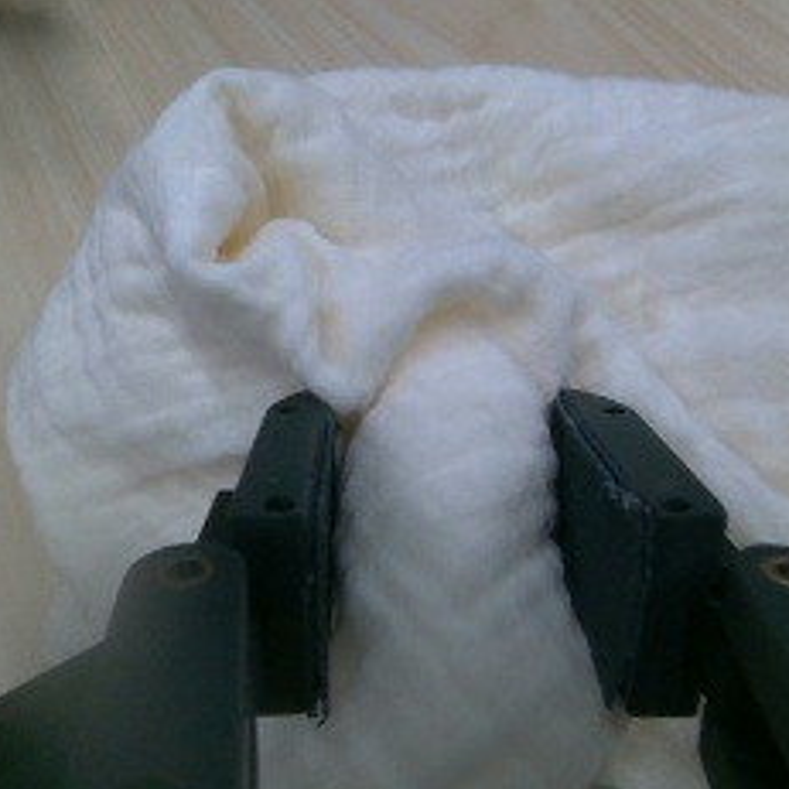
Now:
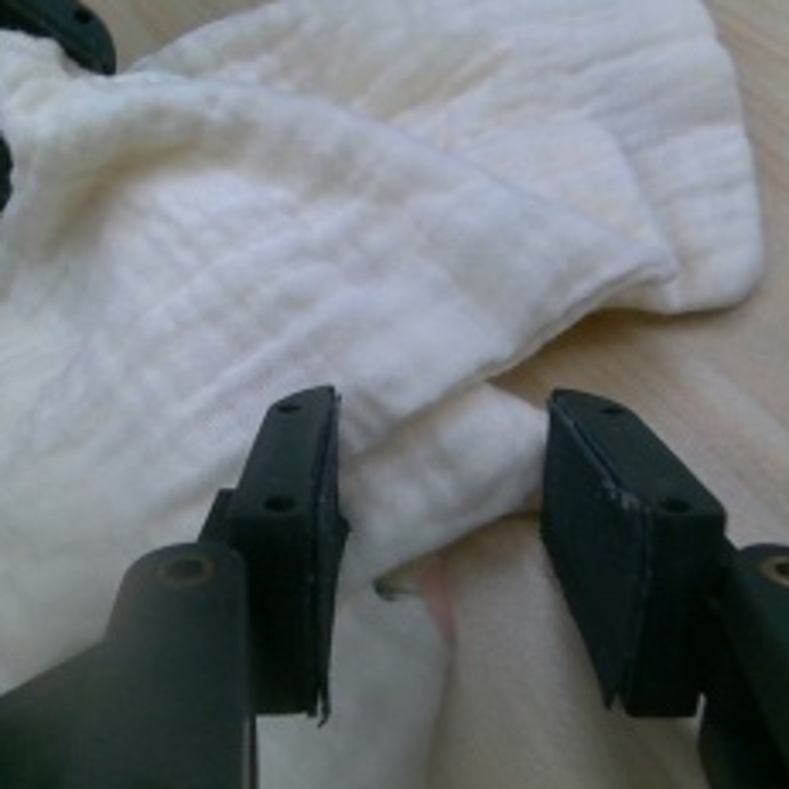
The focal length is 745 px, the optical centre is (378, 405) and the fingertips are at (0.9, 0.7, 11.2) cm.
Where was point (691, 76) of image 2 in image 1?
out of view
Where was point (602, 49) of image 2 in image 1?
out of view
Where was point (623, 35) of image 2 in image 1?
out of view
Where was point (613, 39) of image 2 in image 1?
out of view
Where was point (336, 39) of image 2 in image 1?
[527, 128]
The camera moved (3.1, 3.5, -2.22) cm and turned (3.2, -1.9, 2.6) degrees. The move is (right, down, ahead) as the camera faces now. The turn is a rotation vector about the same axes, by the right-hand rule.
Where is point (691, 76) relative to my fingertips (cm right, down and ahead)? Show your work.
Same point in image 1: out of view, so can't triangulate
Depth by eye ≈ 12.2 cm
Right of the camera = (x − centre x) × depth ÷ focal length = (691 − 378) × 12.2 ÷ 745 = 5.1 cm
Down from the camera = (y − centre y) × depth ÷ focal length = (76 − 405) × 12.2 ÷ 745 = -5.4 cm
From the fingertips = (right, down, depth) − fingertips = (5.1, -5.4, 12.2) − (0.9, 0.7, 11.2) = (4.2, -6.1, 1.0) cm
Would closing now pinch that exact spot? no
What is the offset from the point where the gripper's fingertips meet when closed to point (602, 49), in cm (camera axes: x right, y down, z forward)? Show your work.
Same point in image 1: out of view, so can't triangulate
Depth by eye ≈ 13.1 cm
Right of the camera = (x − centre x) × depth ÷ focal length = (602 − 378) × 13.1 ÷ 745 = 3.9 cm
Down from the camera = (y − centre y) × depth ÷ focal length = (49 − 405) × 13.1 ÷ 745 = -6.3 cm
From the fingertips = (right, down, depth) − fingertips = (3.9, -6.3, 13.1) − (0.9, 0.7, 11.2) = (3.0, -7.0, 1.9) cm
Would closing now pinch that exact spot? no
